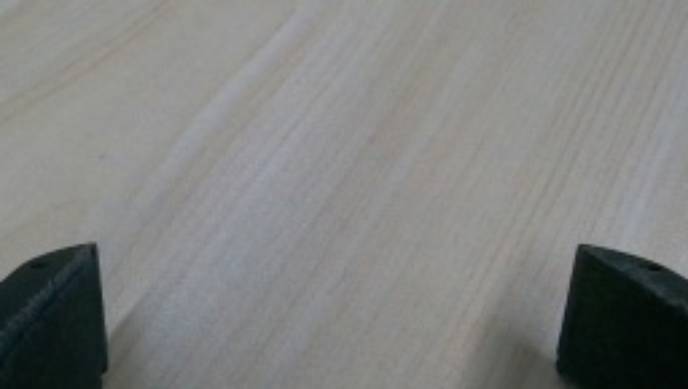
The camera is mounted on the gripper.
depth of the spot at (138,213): 0.113 m.
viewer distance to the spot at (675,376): 0.073 m.
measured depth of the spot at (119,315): 0.102 m.
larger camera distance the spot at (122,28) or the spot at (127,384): The spot at (122,28).
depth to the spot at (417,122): 0.133 m.
